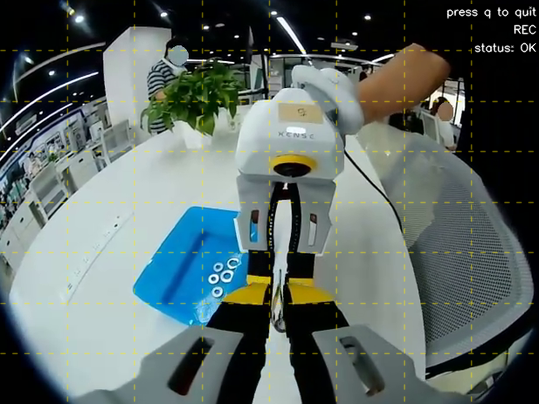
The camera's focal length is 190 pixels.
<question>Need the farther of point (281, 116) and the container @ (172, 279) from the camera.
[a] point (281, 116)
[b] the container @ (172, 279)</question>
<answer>b</answer>
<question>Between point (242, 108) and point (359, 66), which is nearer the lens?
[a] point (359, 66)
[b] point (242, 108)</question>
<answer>b</answer>
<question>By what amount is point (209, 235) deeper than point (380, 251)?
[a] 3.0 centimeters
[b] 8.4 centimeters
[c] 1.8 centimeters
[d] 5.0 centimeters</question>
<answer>d</answer>
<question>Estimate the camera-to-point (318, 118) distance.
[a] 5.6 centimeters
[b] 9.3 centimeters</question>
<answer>b</answer>
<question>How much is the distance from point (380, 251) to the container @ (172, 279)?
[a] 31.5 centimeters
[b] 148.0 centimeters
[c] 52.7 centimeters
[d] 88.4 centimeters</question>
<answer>a</answer>
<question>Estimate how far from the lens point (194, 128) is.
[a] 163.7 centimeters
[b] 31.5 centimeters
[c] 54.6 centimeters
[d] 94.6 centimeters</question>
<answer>c</answer>
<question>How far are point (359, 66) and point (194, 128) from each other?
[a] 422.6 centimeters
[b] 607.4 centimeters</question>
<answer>b</answer>
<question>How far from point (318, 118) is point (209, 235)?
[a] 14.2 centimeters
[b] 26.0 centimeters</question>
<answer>b</answer>
